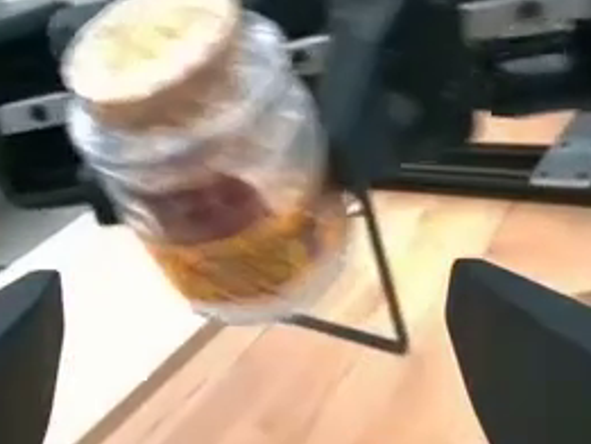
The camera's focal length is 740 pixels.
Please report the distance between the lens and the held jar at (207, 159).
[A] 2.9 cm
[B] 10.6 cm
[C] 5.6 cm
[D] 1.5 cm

[B] 10.6 cm

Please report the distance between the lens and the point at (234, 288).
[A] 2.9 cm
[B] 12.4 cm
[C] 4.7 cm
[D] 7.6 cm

[B] 12.4 cm

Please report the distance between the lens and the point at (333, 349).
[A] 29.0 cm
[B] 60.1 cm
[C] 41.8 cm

[B] 60.1 cm

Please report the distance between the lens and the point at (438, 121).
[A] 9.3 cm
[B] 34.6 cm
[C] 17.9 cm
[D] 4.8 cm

[C] 17.9 cm

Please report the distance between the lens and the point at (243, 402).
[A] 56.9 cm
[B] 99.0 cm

[A] 56.9 cm

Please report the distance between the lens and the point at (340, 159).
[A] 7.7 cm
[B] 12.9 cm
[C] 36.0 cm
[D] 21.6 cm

[B] 12.9 cm

